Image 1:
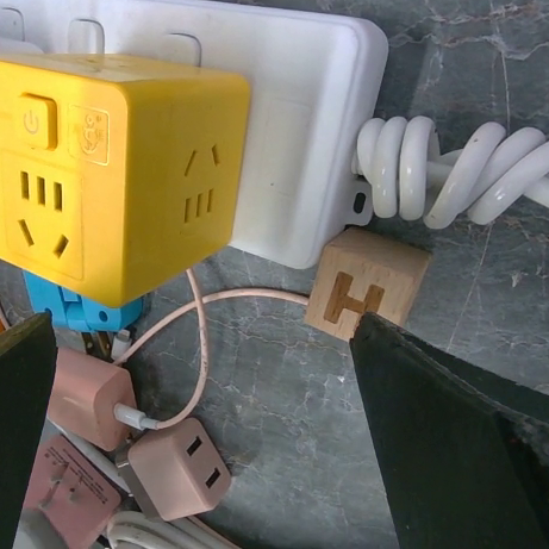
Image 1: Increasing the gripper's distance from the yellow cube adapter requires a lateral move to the right.
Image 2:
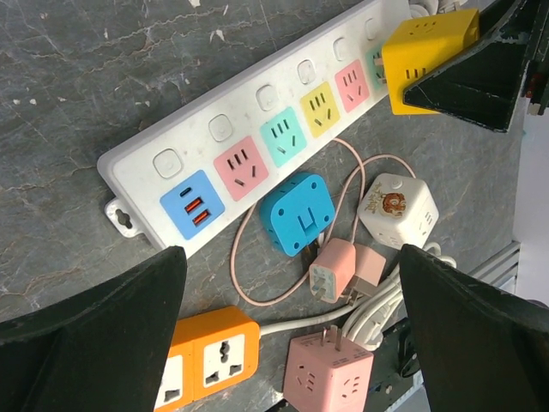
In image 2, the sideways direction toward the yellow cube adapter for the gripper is right.
